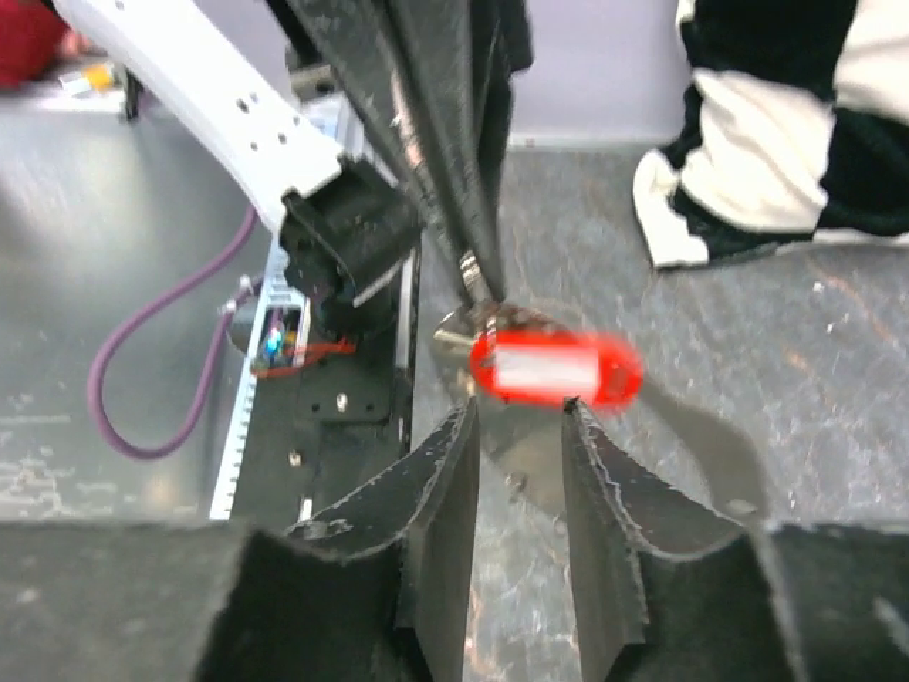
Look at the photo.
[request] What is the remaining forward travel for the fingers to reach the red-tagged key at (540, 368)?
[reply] 0.021 m
